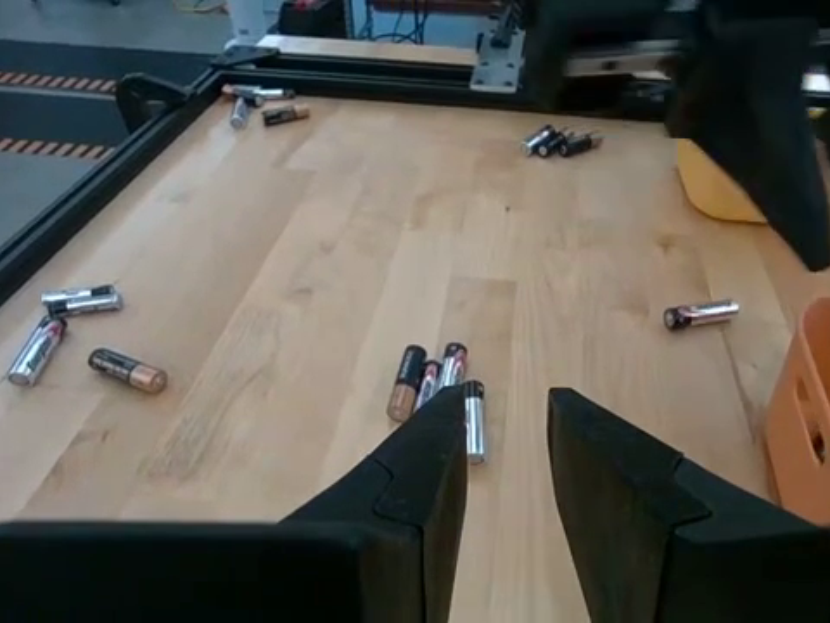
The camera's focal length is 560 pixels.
[request] By how much, and which way, is the yellow tray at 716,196 off to the side of the gripper? Give it in cm. Round it. Use signs: + is right.
[reply] +20
[request] fingertips—the silvery cylindrical battery at 453,362 distance? Give it in cm. Round it.
[reply] 23
[request] How far ahead of your fingertips is the yellow tray, counting only the way the gripper faces? Give it in cm. Round it.
[reply] 37
